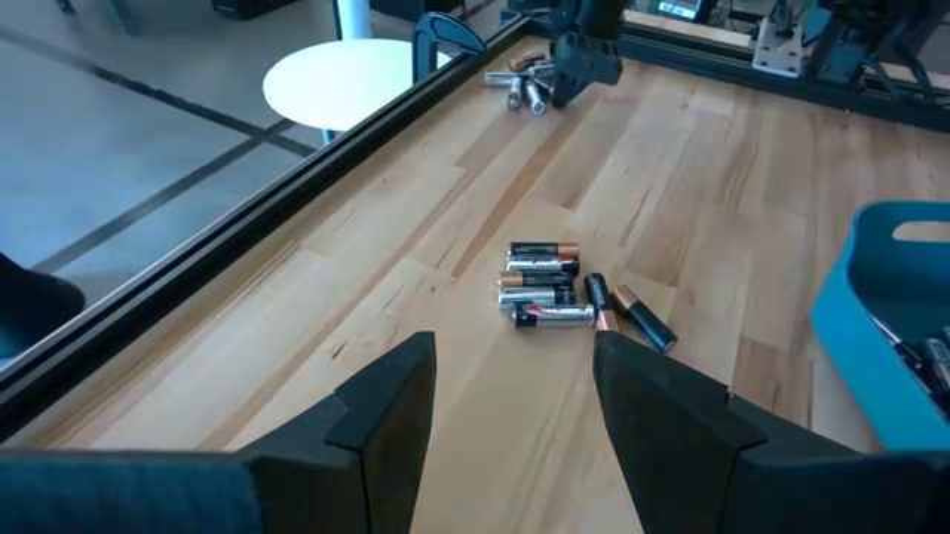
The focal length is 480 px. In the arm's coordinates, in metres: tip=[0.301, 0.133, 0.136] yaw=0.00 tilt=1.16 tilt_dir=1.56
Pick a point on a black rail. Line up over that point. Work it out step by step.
Black rail: at (371, 149)
Spot straight below the gripper: below the image
Error right in the image ≈ -0.103 m
Error up in the image ≈ 0.317 m
Image right, in the arm's axes = (cos(yaw), sin(yaw)) = (cos(0.00), sin(0.00)) = (1.000, 0.000)
Image up, in the arm's axes = (-sin(yaw), cos(yaw)) = (0.000, 1.000)
Move = error right · image right + error up · image up = -0.103 · (1.000, 0.000) + 0.317 · (0.000, 1.000) = (-0.103, 0.317) m
Goal = tip + move = (0.301, 0.133) + (-0.103, 0.317) = (0.198, 0.450) m
Distance to move = √((-0.103)² + 0.317²) = 0.333 m
Lined up already (within 0.02 m)? 0.333 ≥ 0.02, so no
